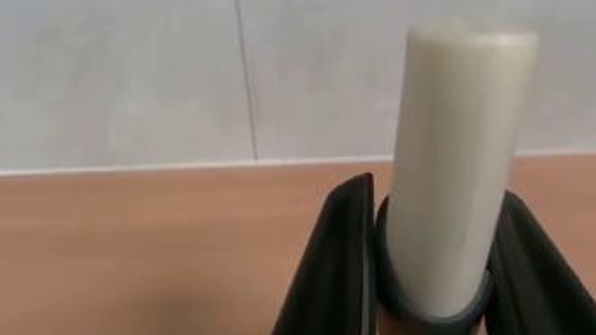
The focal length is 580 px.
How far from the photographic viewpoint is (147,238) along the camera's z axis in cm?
64.0

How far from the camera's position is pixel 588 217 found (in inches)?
23.91

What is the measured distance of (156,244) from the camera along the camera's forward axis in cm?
63.3

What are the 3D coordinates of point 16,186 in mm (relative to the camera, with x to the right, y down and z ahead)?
(-320, 24, 708)

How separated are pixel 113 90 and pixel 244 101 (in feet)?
0.489

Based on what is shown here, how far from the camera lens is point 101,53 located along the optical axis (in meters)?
0.684

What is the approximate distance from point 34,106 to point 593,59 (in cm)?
68.2

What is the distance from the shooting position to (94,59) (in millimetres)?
687

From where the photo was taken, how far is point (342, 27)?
666mm

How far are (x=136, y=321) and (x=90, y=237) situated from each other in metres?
0.132

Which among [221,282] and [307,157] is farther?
[307,157]

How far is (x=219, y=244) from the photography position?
0.632 meters

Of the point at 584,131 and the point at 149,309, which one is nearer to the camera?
the point at 149,309

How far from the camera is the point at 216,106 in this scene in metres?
0.734

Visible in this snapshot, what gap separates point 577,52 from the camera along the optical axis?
68.5 centimetres

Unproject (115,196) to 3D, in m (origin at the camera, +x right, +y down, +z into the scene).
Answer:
(-0.207, 0.035, 0.694)

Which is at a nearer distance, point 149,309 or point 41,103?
point 149,309

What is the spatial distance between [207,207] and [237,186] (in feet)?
0.159

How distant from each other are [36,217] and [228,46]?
0.930 feet

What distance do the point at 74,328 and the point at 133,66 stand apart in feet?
0.990

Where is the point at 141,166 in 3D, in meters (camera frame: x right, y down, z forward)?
(-0.198, 0.001, 0.779)
